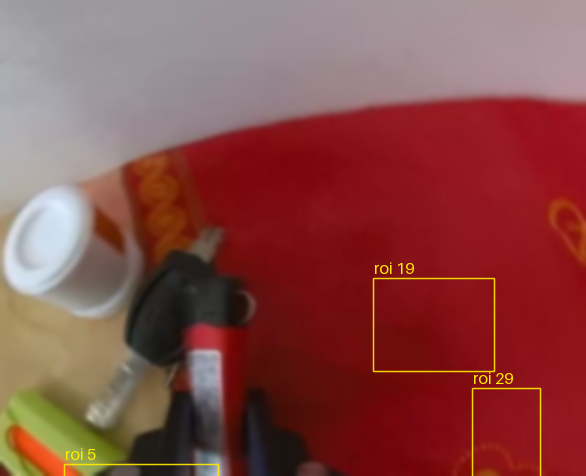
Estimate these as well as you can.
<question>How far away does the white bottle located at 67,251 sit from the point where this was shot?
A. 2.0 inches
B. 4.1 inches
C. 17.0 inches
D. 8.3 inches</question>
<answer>B.</answer>
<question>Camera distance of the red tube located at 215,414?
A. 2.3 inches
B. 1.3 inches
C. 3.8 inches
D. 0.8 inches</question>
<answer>C.</answer>
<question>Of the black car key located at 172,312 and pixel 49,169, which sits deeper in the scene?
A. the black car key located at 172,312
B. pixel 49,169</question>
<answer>B.</answer>
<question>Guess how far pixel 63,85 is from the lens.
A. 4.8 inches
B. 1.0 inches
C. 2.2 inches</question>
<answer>A.</answer>
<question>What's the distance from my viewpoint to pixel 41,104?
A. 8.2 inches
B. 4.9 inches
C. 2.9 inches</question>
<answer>B.</answer>
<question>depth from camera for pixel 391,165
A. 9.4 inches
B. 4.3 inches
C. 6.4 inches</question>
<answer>C.</answer>
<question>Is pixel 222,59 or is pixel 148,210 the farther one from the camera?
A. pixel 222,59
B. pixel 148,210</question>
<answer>B.</answer>
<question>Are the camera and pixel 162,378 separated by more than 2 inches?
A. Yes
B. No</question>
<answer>A.</answer>
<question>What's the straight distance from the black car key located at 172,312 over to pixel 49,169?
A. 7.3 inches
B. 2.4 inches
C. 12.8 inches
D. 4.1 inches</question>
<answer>D.</answer>
